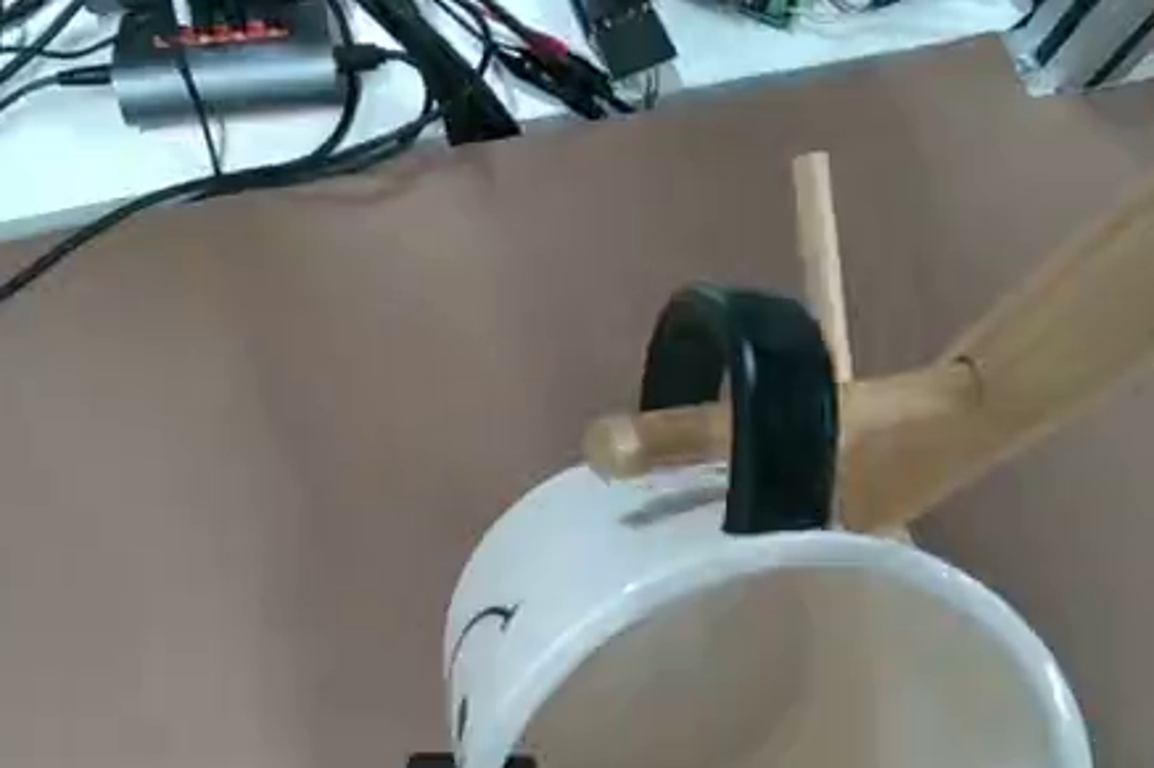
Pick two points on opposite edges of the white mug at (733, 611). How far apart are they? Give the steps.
Actual size ≈ 10.1 cm
Opposite edges: (497, 525), (1087, 742)
Size in the image = √((1087 − 497)² + (742 − 525)²) = 629 px
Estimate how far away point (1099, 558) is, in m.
0.415
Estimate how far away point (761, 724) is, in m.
0.211
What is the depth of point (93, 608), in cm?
38.3
